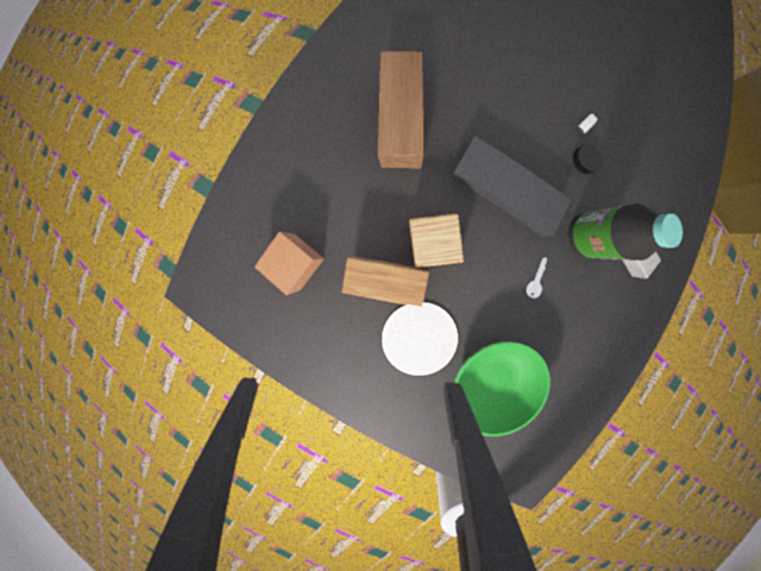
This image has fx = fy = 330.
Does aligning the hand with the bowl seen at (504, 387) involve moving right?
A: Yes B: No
A

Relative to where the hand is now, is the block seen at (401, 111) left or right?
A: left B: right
B

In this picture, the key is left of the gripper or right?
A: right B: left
A

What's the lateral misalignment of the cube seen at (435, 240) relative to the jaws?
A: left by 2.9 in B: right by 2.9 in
B

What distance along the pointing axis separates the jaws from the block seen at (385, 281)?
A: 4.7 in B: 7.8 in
B

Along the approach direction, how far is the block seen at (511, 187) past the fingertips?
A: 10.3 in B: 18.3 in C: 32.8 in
A

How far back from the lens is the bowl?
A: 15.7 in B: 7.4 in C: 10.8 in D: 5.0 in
A

